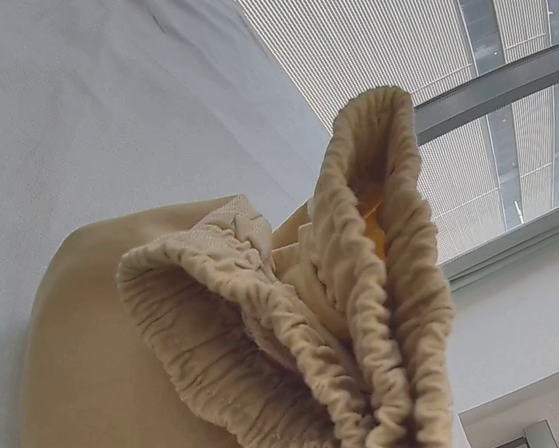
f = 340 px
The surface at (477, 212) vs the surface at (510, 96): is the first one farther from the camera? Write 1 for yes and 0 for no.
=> 1
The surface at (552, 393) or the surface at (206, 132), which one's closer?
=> The surface at (206, 132)
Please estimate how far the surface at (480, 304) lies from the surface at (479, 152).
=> 3.1 feet
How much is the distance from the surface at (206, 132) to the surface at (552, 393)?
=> 8.5 feet
